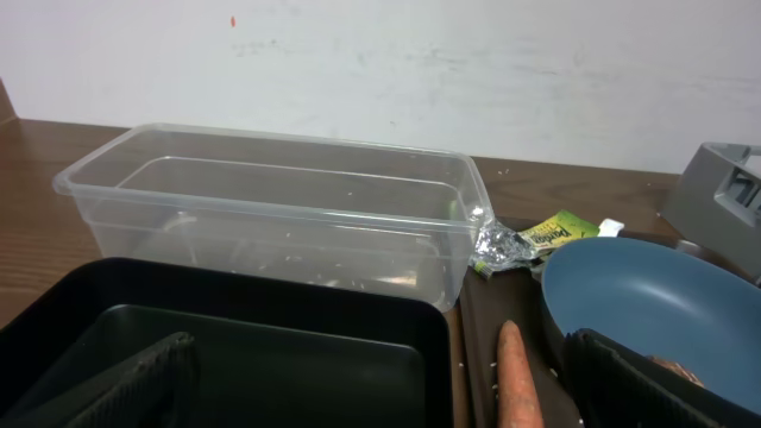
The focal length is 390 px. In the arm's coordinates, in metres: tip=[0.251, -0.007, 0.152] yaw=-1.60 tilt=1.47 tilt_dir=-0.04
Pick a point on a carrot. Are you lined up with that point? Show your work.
Carrot: at (519, 402)
Where the gripper would land, going straight down: below the image
Offset right in the image ≈ 0.099 m
Offset up in the image ≈ 0.077 m
Image right, in the arm's axes = (cos(yaw), sin(yaw)) = (cos(-1.60), sin(-1.60)) = (-0.029, -1.000)
Image up, in the arm's axes = (-sin(yaw), cos(yaw)) = (1.000, -0.029)
Move = offset right × image right + offset up × image up = 0.099 × (-0.029, -1.000) + 0.077 × (1.000, -0.029) = (0.074, -0.101) m
Target = tip + move = (0.251, -0.007) + (0.074, -0.101) = (0.325, -0.108) m
Length of the move = √(0.074² + (-0.101)²) = 0.125 m
Lined up (within 0.02 m)? 0.125 ≥ 0.02, so no
